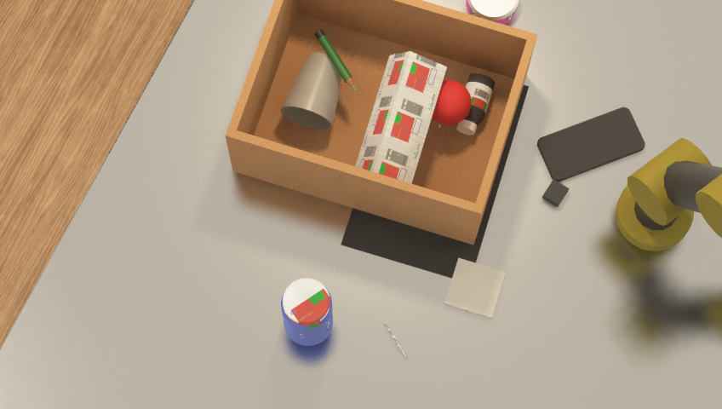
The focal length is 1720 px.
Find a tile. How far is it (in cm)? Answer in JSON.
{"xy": [474, 288], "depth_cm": 268.4}
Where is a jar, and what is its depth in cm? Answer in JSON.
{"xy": [307, 312], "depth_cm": 252.9}
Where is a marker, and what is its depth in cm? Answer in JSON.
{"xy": [335, 58], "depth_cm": 270.3}
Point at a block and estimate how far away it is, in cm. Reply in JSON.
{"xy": [555, 192], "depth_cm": 272.0}
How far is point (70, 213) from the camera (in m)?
3.66
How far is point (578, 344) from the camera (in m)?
2.66
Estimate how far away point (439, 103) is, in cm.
267.2
